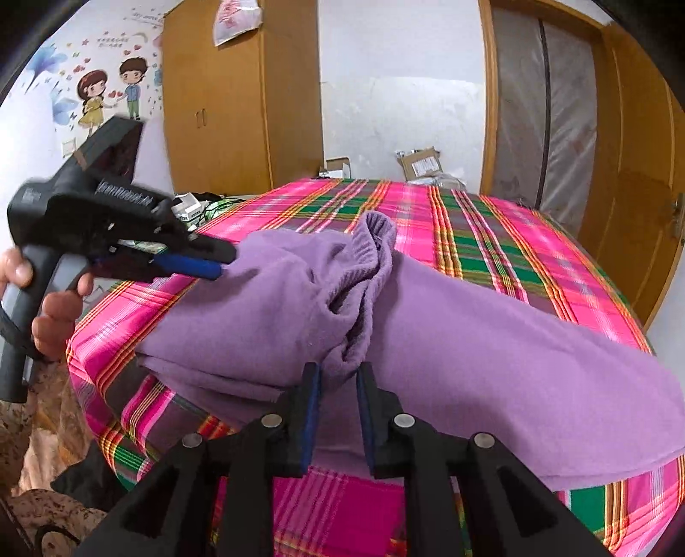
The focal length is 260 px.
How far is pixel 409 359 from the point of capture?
0.503 ft

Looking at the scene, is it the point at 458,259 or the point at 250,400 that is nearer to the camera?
the point at 250,400

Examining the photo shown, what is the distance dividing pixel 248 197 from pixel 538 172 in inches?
69.34

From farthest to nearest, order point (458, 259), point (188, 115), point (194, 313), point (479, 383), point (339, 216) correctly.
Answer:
point (188, 115)
point (339, 216)
point (458, 259)
point (194, 313)
point (479, 383)

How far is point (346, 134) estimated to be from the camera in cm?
135.6

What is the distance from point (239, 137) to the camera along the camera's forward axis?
1004 millimetres

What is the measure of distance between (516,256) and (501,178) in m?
1.482

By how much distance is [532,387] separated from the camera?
0.424ft

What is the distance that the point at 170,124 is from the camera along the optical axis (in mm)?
1060

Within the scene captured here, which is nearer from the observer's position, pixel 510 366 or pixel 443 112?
pixel 510 366

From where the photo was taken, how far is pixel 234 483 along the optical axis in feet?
0.164

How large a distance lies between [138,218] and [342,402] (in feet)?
0.494

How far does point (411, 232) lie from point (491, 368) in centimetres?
27.1

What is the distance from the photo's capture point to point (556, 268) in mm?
288

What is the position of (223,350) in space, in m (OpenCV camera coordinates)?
(-0.074, 0.031, 0.152)

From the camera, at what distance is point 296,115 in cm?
110.6

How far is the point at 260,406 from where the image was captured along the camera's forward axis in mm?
143

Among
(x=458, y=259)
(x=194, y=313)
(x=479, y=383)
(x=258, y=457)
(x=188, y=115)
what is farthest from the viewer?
(x=188, y=115)

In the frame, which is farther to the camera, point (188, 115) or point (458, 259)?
point (188, 115)

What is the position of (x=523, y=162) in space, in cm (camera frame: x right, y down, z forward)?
(117.5, -88.7, 120.5)

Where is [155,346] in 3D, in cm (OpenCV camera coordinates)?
(-13.5, 3.4, 15.6)

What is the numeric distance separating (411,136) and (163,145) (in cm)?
152.7

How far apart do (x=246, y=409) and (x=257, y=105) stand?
1.227 m
